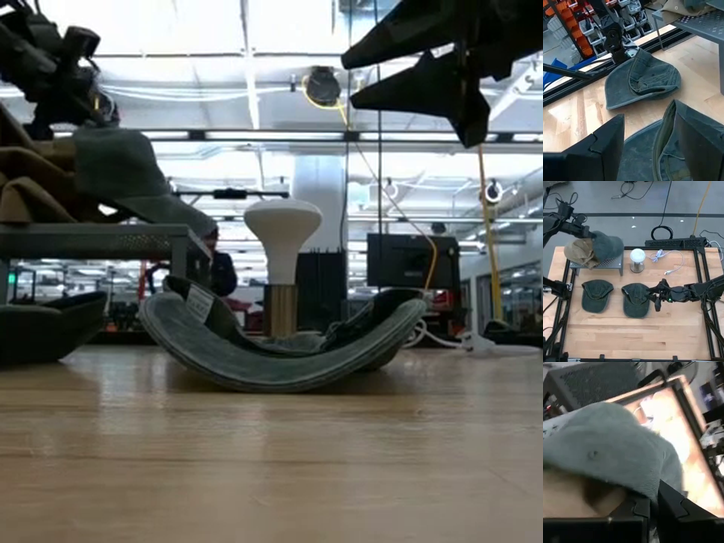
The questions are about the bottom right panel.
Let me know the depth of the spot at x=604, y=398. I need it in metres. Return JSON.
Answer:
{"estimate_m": 0.816}
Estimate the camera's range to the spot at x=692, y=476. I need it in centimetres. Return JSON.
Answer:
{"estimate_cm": 69.2}
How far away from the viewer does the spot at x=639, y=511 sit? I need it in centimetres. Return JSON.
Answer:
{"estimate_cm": 6.2}
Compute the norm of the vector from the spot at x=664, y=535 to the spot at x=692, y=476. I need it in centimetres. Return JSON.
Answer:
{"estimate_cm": 66.4}
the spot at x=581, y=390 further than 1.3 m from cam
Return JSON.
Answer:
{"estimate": false}
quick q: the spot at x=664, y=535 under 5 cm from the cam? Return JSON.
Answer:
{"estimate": false}
